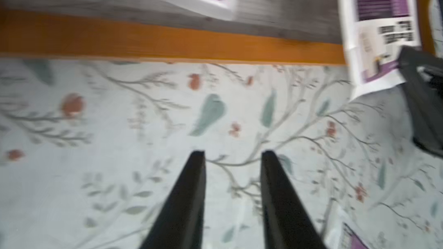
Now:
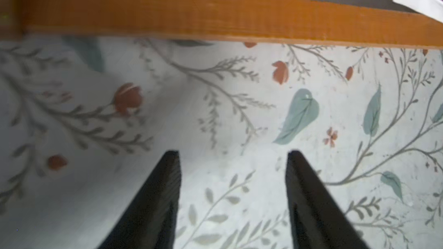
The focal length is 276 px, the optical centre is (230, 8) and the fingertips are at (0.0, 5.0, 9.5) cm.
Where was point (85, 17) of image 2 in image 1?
[44, 45]
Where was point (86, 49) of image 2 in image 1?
[40, 69]
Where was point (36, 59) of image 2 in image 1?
out of view
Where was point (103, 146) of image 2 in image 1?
[52, 141]
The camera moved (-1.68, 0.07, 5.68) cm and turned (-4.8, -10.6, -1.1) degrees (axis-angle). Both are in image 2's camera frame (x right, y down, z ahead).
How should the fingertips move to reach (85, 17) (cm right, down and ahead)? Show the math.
Same point in image 1: (44, 45)
Lens distortion: small
With the camera's turn undone = (44, 45) rotated by (4.8, 10.6, 1.1) degrees = (111, 16)
Disparity in x = 111 - 85 = 26 px
Pixels from centre = 111 - 230 = -119 px
Depth = (focal length · move right - pixels from centre · move ahead) / disparity = (276 · (-1.68) - (-119) · 5.68) / 26 = (-463.68 - (-675.92)) / 26 = 212.24 / 26 = 8.2 cm
Right of the camera = (x - centre x) · depth / focal length = (85 - 230) · 8.2 / 276 = -4.3 cm
Down from the camera = (y - centre y) · depth / focal length = (17 - 8) · 8.2 / 276 = 0.3 cm
From the fingertips = (right, down, depth) - fingertips = (-4.3, 0.3, 8.2) - (0.0, 5.0, 9.5) = (-4.3, -4.7, -1.3) cm
Between the fingers? no
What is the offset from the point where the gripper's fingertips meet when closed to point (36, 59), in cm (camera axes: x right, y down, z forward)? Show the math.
Same point in image 1: out of view, so can't triangulate
Depth ≈ 10.1 cm
Right of the camera = (x - centre x) · depth / focal length = (36 - 230) · 10.1 / 276 = -7.1 cm
Down from the camera = (y - centre y) · depth / focal length = (59 - 8) · 10.1 / 276 = 1.9 cm
From the fingertips = (right, down, depth) - fingertips = (-7.1, 1.9, 10.1) - (0.0, 5.0, 9.5) = (-7.1, -3.1, 0.6) cm
Between the fingers? no
